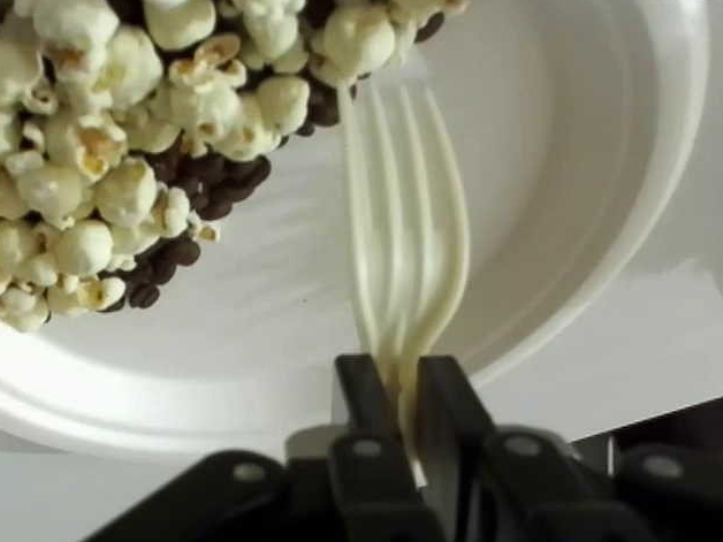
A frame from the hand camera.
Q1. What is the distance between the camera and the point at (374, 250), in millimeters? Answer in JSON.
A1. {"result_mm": 174}

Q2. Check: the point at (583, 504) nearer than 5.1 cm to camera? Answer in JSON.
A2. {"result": false}

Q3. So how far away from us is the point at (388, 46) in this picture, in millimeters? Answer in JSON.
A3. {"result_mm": 181}

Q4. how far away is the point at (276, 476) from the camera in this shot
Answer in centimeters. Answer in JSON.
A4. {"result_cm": 11.8}

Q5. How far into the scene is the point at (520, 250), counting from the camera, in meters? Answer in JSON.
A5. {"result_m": 0.266}

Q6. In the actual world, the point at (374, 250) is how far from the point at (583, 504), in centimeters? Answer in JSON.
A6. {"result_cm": 7.8}

